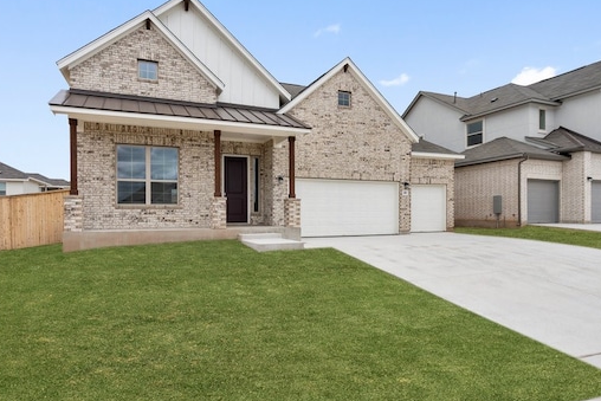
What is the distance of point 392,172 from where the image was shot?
663 inches

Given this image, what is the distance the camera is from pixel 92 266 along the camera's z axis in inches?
320

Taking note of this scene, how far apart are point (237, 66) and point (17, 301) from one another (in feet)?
38.0

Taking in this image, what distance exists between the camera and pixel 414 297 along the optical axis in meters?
6.75

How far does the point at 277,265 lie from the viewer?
8.67 meters

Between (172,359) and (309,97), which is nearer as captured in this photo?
(172,359)

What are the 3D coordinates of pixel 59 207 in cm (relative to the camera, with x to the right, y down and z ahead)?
(-870, 26, 1275)

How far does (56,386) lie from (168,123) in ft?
29.9

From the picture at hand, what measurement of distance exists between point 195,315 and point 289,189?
833 centimetres

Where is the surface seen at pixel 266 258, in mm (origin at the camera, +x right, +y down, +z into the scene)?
(-886, 1508, 9328)

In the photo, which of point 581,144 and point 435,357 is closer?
point 435,357

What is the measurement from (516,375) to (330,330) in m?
2.24

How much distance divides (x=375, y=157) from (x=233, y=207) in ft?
22.1

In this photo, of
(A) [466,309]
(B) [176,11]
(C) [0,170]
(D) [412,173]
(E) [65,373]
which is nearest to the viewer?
(E) [65,373]

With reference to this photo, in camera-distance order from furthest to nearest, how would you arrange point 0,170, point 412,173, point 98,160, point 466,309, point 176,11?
point 0,170 > point 412,173 > point 176,11 > point 98,160 > point 466,309

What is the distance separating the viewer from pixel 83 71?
1158cm

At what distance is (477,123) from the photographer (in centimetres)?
2523

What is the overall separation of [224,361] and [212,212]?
8.36 m

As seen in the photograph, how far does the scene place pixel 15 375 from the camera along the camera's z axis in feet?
11.8

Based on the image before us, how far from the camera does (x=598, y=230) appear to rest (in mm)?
17435

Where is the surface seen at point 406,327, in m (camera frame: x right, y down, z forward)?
(1.56, 1.88, 5.37)

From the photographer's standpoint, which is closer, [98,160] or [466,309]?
[466,309]

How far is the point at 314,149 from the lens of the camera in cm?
1527
